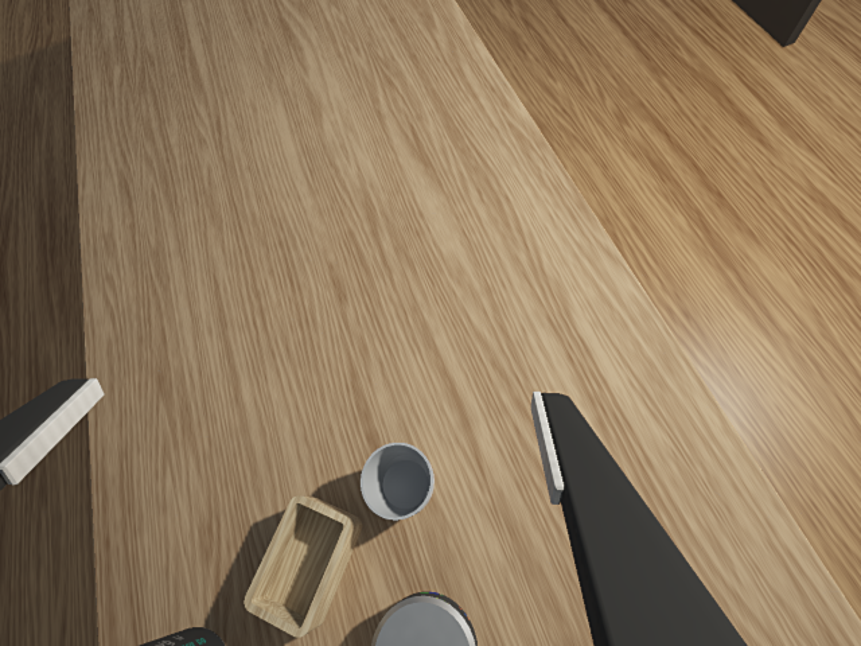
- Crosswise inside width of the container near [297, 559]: 49 mm
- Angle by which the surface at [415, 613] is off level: 0°
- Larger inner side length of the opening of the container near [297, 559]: 84 mm
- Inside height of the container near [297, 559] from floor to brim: 32 mm
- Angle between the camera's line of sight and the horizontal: 66°
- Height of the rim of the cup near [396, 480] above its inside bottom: 45 mm
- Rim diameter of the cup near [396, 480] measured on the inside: 59 mm
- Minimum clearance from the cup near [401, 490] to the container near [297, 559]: 22 mm
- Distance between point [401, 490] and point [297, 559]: 112 mm
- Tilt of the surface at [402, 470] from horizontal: 0°
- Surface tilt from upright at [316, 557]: 90°
